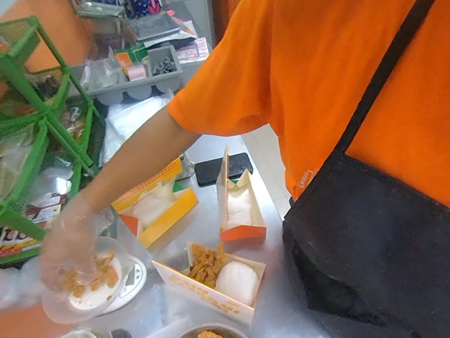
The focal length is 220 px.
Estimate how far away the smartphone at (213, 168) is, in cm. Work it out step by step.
Edge pixels: (196, 176), (251, 163)
True size parallel to the image plane ~ 17.2 cm
Size in pixels = sqrt((251 - 196)**2 + (176 - 163)**2) = 57 px
Depth = focal length * true size / size in pixels = 220 * 17.2 / 57 = 66.4 cm
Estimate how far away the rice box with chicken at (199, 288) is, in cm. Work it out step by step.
Edge pixels: (151, 260), (257, 293)
True size parallel to the image plane ~ 21.2 cm
Size in pixels = sqrt((257 - 151)**2 + (293 - 260)**2) = 111 px
Depth = focal length * true size / size in pixels = 220 * 21.2 / 111 = 42.0 cm
